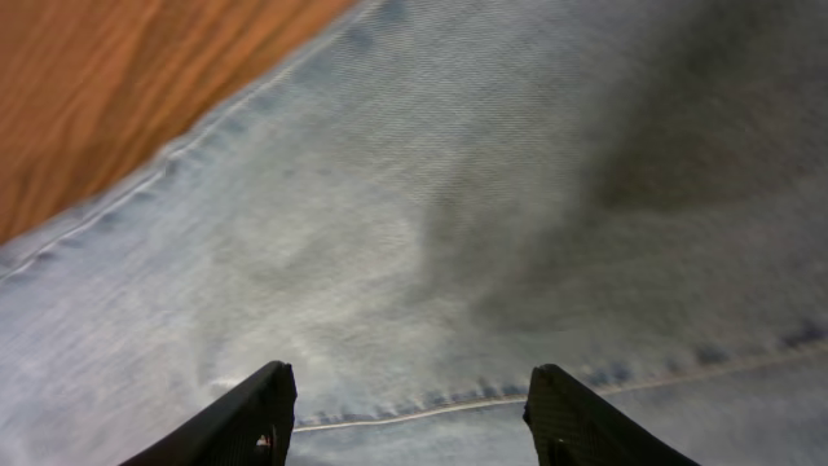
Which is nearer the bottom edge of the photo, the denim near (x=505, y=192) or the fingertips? The fingertips are nearer the bottom of the photo than the denim near (x=505, y=192).
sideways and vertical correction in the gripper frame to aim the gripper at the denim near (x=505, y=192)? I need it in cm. Move 3.1 cm right and 2.5 cm up.
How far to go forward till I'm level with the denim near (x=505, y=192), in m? Roughly 0.059 m.
